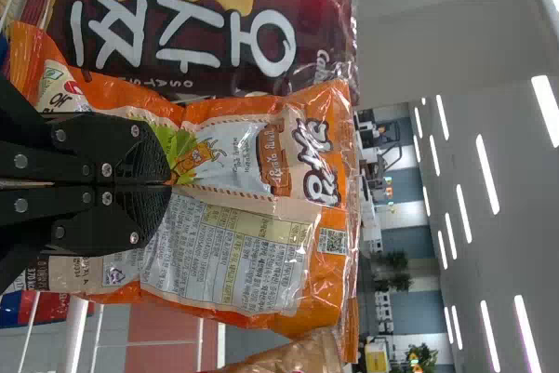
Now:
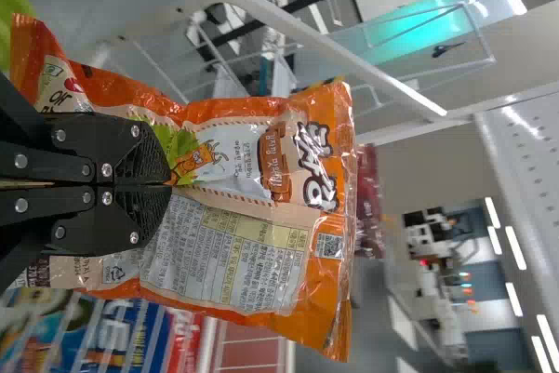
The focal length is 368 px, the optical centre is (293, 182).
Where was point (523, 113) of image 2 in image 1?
out of view
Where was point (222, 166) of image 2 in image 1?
moved
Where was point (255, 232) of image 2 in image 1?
moved
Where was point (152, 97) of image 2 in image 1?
moved
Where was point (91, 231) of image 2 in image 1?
on the gripper
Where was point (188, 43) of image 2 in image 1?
out of view
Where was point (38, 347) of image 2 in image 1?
out of view
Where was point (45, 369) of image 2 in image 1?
out of view
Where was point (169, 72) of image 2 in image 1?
out of view
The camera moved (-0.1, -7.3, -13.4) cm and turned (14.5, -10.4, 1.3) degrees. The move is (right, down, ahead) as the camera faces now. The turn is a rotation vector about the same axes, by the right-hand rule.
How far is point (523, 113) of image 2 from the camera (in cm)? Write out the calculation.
In image 1: out of view, so can't triangulate
Depth ~ 40.7 cm
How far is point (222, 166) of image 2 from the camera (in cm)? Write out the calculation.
In image 1: it moved, so can't triangulate
Depth ~ 16.4 cm
